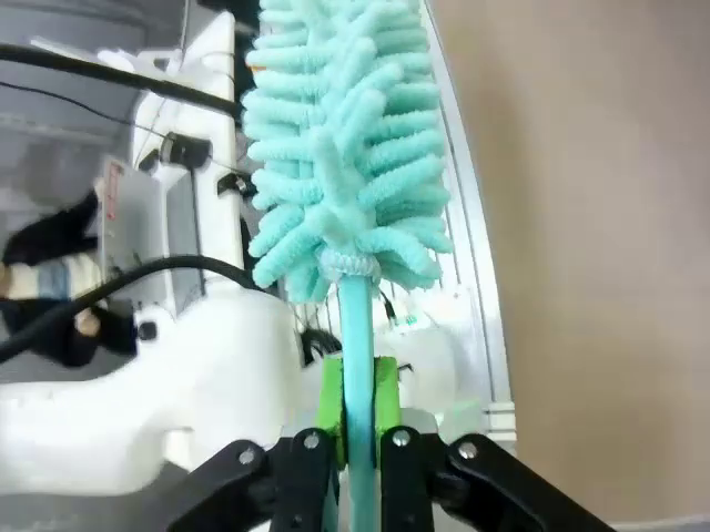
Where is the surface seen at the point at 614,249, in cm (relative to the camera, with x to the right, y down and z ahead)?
(25.2, -2.3, 33.5)

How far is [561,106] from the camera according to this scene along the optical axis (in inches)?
14.47

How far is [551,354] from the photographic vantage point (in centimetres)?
37.2

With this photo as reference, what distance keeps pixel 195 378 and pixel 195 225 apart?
652 millimetres

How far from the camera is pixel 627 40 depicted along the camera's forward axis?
312 millimetres

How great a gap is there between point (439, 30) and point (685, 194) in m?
0.37

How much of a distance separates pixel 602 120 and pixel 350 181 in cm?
37.1

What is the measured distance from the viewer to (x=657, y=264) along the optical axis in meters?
0.31

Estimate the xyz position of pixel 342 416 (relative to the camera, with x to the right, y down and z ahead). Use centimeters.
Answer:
(-0.4, 4.2, 11.4)

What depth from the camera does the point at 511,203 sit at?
0.41m

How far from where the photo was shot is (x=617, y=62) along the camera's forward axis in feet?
1.06

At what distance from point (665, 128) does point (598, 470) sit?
0.36 m

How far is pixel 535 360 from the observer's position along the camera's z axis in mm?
383

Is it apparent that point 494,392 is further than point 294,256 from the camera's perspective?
Yes

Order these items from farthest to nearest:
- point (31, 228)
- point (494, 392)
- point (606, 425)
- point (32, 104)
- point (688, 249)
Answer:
1. point (32, 104)
2. point (31, 228)
3. point (494, 392)
4. point (606, 425)
5. point (688, 249)

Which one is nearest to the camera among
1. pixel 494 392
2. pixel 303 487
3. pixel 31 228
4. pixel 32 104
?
pixel 303 487

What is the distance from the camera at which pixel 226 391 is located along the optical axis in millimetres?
284

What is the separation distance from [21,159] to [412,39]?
2.97 meters

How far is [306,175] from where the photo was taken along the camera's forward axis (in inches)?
4.59

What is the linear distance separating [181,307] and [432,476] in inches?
35.78

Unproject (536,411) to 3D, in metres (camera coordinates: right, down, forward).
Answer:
(0.192, 0.146, 0.378)

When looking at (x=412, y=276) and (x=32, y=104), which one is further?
(x=32, y=104)
